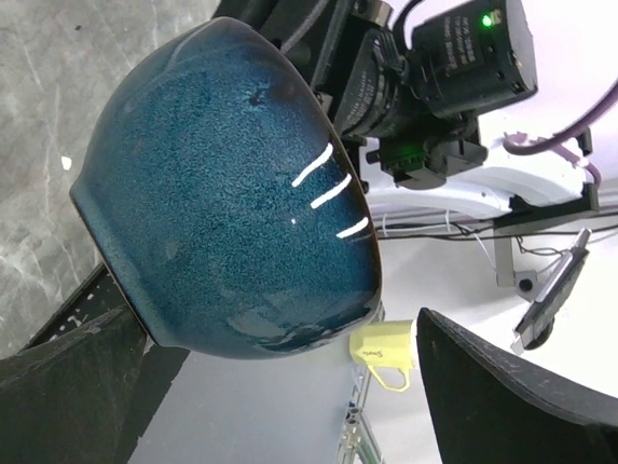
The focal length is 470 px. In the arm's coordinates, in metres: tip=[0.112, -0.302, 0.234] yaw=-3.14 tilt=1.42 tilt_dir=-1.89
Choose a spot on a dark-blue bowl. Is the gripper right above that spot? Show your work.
Dark-blue bowl: at (219, 196)
Going straight down, the gripper lands at: (280, 316)
Offset right in the picture ≈ -0.043 m
Offset up in the picture ≈ 0.021 m
Picture right, in the arm's axes = (cos(yaw), sin(yaw)) = (cos(-3.14), sin(-3.14)) = (-1.000, -0.002)
Picture up, in the arm's axes = (-sin(yaw), cos(yaw)) = (0.002, -1.000)
Move = offset right × picture right + offset up × picture up = -0.043 × (-1.000, -0.002) + 0.021 × (0.002, -1.000) = (0.043, -0.021) m
Goal = tip + move = (0.112, -0.302) + (0.043, -0.021) = (0.155, -0.323) m
Length of the move = √(0.043² + (-0.021)²) = 0.048 m
Lined up (within 0.02 m)? 0.048 ≥ 0.02, so no
